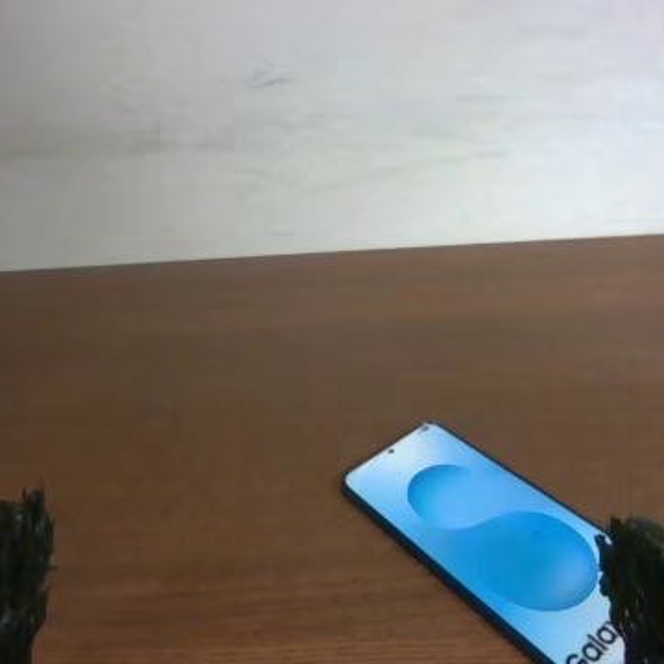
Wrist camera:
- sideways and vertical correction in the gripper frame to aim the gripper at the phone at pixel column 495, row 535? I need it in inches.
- Right: 3.0 in, down: 5.7 in
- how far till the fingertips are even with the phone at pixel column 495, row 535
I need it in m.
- 0.149 m
